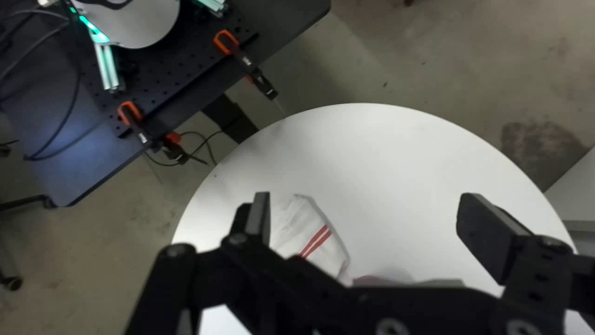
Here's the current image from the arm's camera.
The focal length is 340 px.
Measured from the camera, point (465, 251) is 0.72 meters away.
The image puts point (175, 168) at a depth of 1.50 meters.
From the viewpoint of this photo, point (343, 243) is 0.75 meters away.
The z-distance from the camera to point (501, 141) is 1.43 meters.
